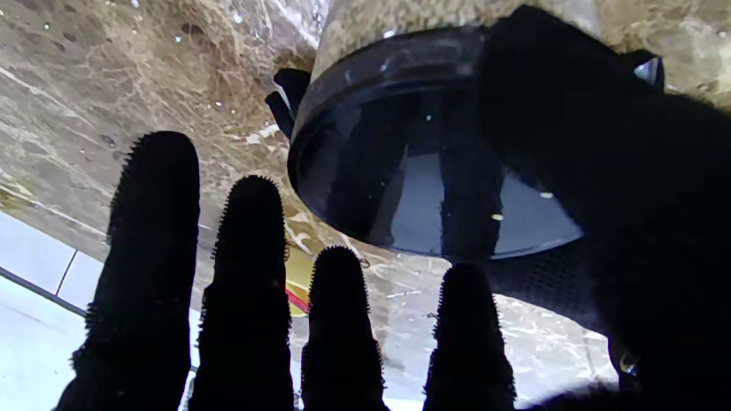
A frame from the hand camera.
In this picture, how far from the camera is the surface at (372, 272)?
429 mm
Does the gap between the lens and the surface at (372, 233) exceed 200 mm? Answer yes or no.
no
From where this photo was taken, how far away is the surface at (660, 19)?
176 mm
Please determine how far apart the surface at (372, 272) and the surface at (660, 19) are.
300 mm
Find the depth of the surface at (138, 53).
233 mm
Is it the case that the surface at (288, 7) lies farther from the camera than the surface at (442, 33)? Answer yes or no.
yes
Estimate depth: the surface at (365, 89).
112 mm
